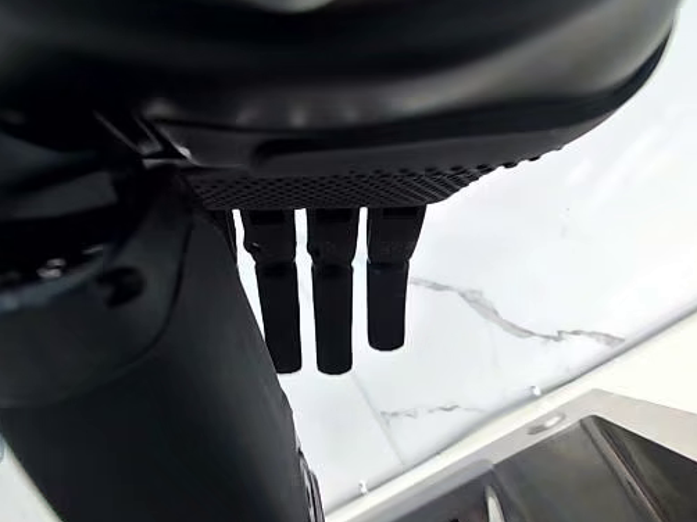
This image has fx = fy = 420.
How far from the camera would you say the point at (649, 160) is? 0.424 m
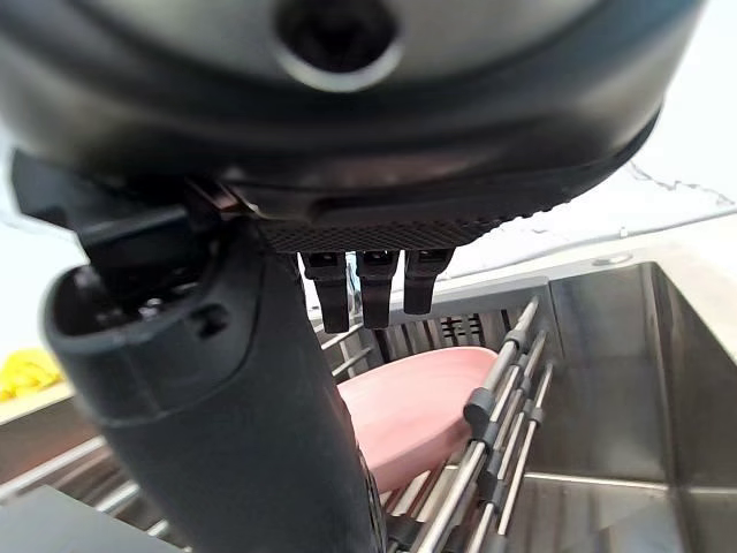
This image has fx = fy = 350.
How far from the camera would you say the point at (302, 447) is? 0.065 m
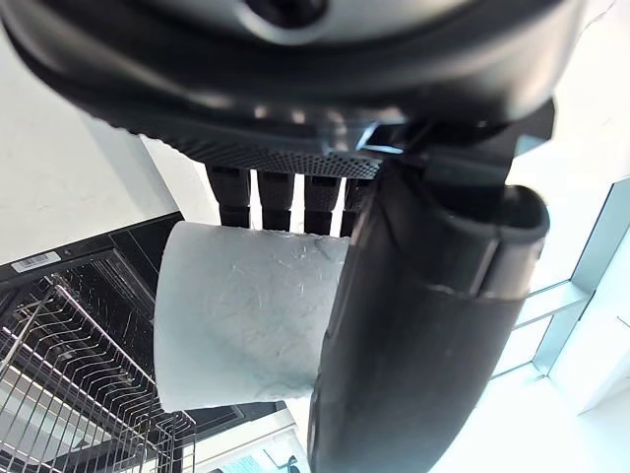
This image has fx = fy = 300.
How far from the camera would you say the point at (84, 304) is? 0.476 m
